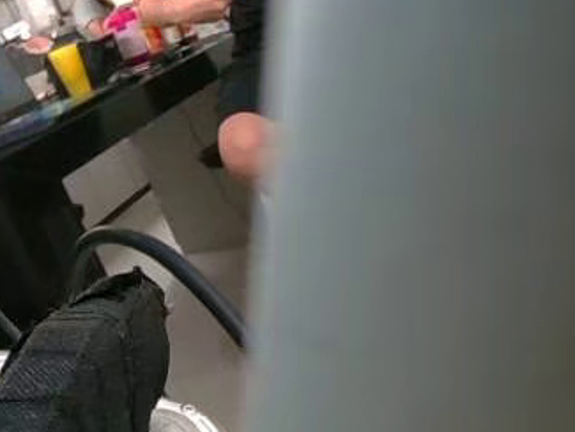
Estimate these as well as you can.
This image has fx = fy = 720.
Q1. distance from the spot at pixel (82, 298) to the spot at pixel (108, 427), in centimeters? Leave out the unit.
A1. 2.4

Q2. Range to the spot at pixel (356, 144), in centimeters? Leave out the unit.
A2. 5.6

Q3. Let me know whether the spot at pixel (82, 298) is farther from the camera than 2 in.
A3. yes

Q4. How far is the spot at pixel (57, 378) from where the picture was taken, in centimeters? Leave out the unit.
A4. 7.6

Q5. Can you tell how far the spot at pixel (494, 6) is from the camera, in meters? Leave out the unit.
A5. 0.053

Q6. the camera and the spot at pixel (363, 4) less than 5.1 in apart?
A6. yes

